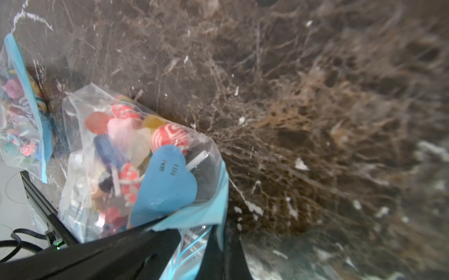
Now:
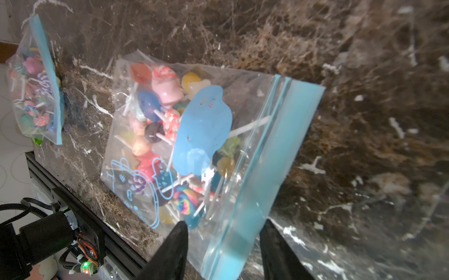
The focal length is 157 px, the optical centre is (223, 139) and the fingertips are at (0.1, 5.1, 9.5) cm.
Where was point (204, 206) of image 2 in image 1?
out of view
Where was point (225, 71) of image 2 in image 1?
[246, 126]
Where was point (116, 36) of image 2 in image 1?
[101, 63]
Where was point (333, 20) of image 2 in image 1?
[446, 74]
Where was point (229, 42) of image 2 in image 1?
[252, 87]
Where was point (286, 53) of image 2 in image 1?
[349, 115]
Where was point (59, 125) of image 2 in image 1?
[44, 156]
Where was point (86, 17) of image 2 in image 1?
[67, 37]
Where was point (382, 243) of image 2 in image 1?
out of view
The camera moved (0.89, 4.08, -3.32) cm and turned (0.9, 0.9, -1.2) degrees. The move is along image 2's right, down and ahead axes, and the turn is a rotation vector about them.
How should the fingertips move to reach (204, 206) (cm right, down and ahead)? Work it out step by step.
Same point in image 1: out of view, so can't triangulate
Depth ≈ 11.0 cm
Right of the camera ≈ -1.4 cm
Down from the camera ≈ 4.4 cm
From the fingertips = (right, down, depth) − fingertips = (-1.4, 4.4, 11.0) − (0.1, 5.1, 9.5) = (-1.5, -0.7, 1.5) cm
Is that point where the fingertips would close? no
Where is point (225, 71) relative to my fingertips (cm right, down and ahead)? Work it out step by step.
Same point in image 1: (246, 126)
Lens distortion: small
Corrected for the turn = (246, 126) rotated by (-0.9, -0.9, 1.2) degrees = (244, 129)
Parallax in y = 129 − 71 = 58 px
Pixels from centre = 129 − 139 = -10 px
Depth = (focal length × move down − pixels from centre × move ahead) ÷ parallax = (157 × 4.08 − (-10) × (-3.32)) ÷ 58 = (640.56 − 33.2) ÷ 58 = 607.36 ÷ 58 = 10.5 cm
Right of the camera ≈ 0.2 cm
Down from the camera ≈ -4.2 cm
From the fingertips = (right, down, depth) − fingertips = (0.2, -4.2, 10.5) − (0.1, 5.1, 9.5) = (0.1, -9.3, 1.0) cm
Is that point where the fingertips would close? no
